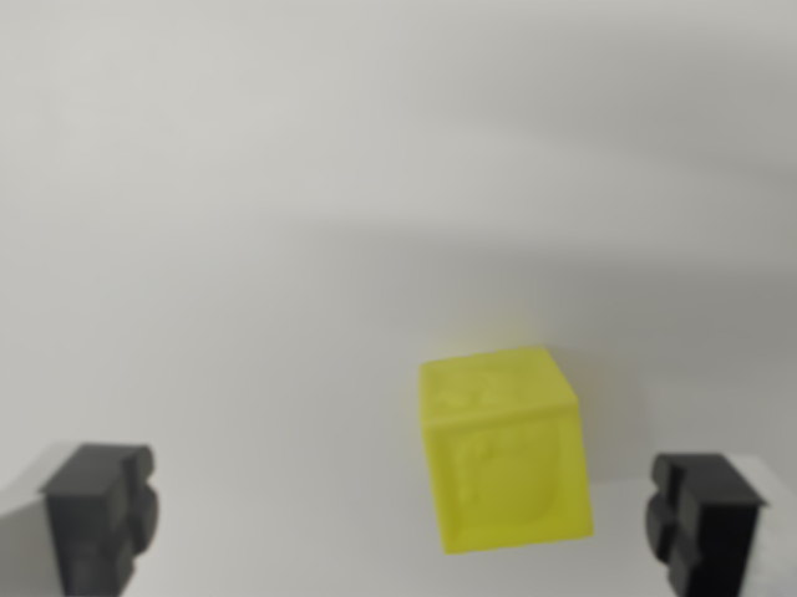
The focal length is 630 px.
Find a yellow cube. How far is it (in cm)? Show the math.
Position in the image: (499, 411)
Edge pixels: (491, 354), (517, 545)
Size in pixels = √((517 − 491)² + (545 − 354)²) = 193 px
Real size ≈ 7.3 cm
Depth = focal length × real size ÷ size in pixels = 630 × 7.3 ÷ 193 = 23.8 cm
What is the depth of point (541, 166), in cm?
24.3
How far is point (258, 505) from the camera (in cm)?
28.5
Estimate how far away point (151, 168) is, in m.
0.245
